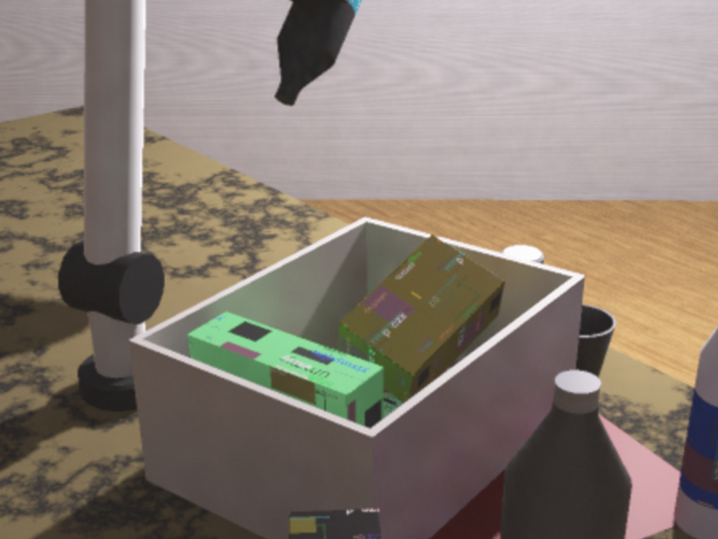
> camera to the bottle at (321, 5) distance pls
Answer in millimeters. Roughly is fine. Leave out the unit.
1536
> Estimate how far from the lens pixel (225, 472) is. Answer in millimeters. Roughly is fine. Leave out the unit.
1072
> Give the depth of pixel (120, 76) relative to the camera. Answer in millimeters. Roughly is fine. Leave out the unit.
1187
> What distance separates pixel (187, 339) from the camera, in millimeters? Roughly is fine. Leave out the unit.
1151
